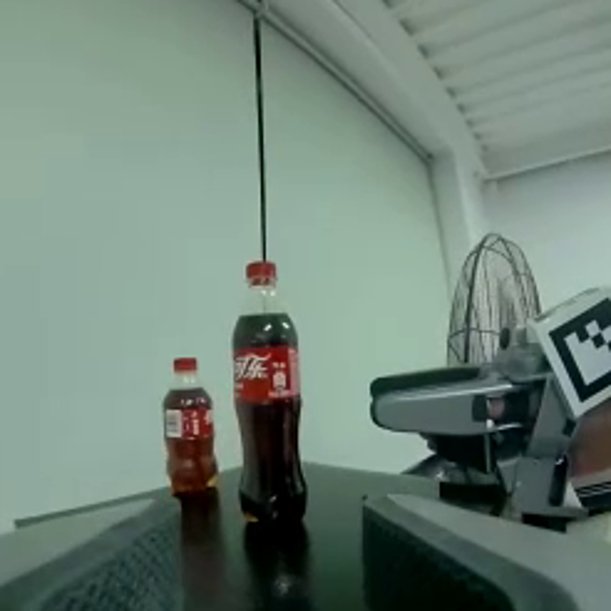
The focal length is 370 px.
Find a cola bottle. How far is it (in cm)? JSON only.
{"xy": [264, 334], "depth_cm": 32.0}
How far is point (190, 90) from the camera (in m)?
0.956
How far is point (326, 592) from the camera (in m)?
0.202
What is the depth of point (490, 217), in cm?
300.5
